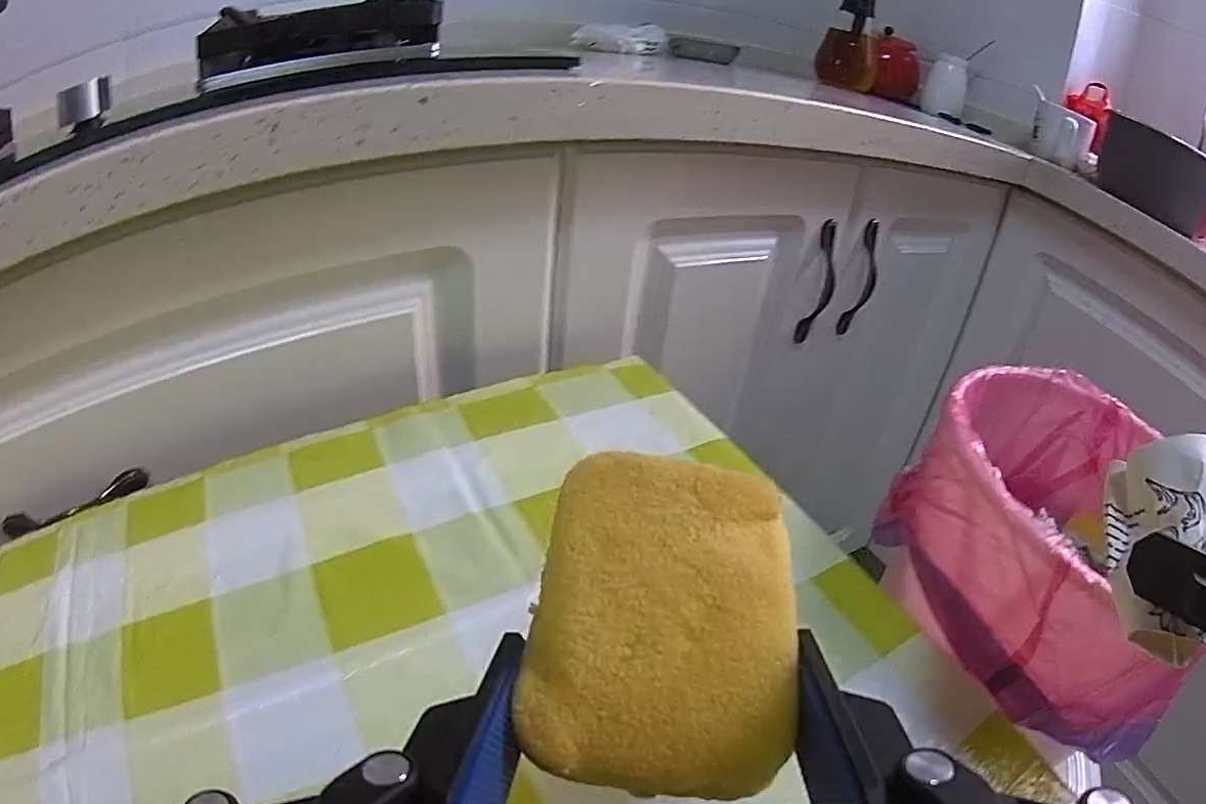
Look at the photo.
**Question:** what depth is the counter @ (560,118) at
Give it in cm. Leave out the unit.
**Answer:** 31.0

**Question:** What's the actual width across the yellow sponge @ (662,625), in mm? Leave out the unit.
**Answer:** 48

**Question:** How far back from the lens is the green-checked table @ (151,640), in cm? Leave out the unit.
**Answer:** 22.5

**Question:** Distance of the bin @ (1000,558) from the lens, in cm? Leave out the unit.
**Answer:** 28.1

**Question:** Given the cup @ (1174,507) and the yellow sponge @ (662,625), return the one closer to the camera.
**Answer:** yellow sponge

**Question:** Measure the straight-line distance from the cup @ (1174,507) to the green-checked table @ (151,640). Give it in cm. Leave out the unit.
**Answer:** 41.1

